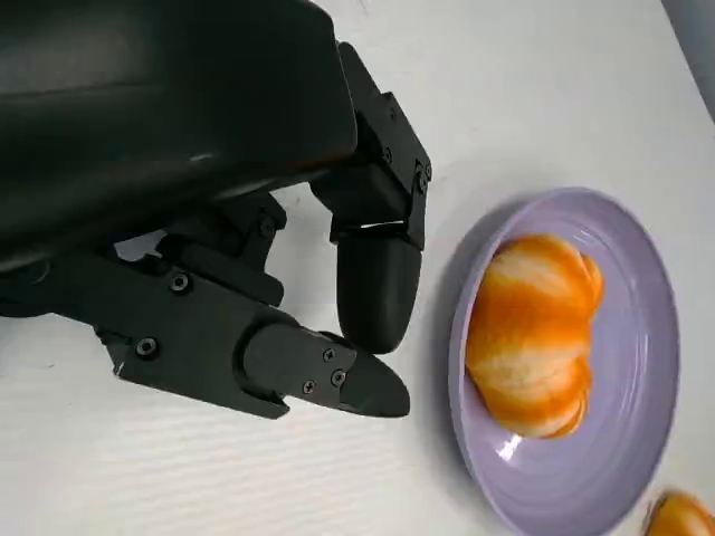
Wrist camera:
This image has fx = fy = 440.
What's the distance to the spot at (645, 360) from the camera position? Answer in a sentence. That's 30.4 centimetres.
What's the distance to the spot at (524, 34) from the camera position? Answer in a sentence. That's 26.8 centimetres.
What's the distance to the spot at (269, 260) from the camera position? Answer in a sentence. That's 18.9 centimetres.
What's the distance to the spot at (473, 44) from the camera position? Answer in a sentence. That's 24.8 centimetres.
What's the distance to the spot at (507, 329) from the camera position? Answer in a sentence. That's 21.5 centimetres.
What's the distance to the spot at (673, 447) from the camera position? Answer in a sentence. That's 33.6 centimetres.
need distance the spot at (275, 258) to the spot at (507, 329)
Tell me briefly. 11.6 centimetres or so.
